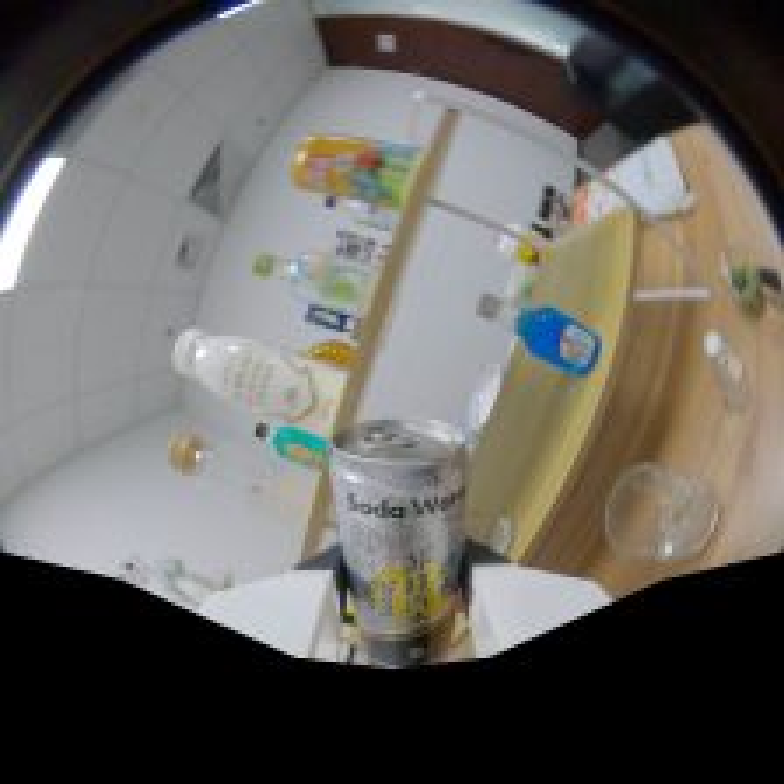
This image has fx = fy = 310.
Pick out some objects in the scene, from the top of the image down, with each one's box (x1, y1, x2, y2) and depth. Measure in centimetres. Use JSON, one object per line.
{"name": "wooden shelf", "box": [301, 108, 458, 560], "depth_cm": 17.3}
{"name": "orange snack canister", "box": [294, 133, 420, 210], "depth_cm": 16.8}
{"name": "white plastic bottle", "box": [326, 196, 399, 231], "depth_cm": 27.2}
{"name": "wooden shelf", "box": [469, 210, 637, 560], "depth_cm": 25.4}
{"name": "clear bottle with green cap", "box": [252, 248, 378, 318], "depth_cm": 18.9}
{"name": "blue liquid bottle", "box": [476, 294, 602, 374], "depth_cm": 19.1}
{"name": "white plastic bottle", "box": [172, 329, 346, 438], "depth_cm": 19.6}
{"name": "teal bottle", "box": [256, 424, 329, 469], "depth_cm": 32.6}
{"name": "small clear bottle", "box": [168, 430, 273, 511], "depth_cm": 22.1}

